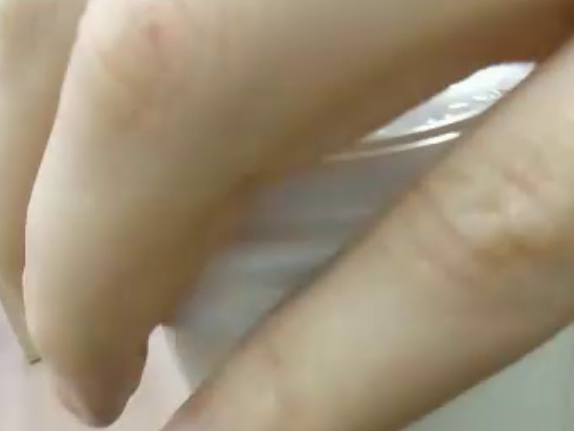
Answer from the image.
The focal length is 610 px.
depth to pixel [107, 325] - 7 cm
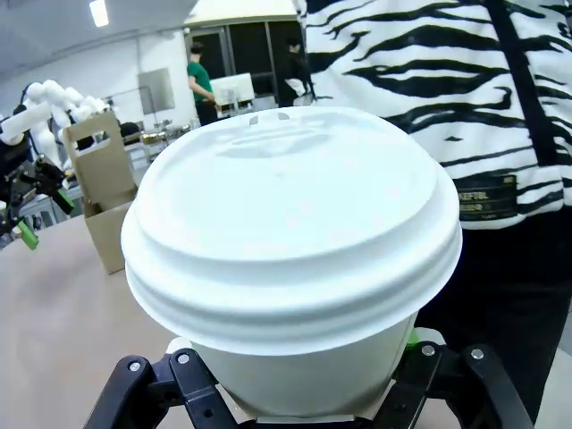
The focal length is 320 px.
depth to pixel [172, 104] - 540 cm
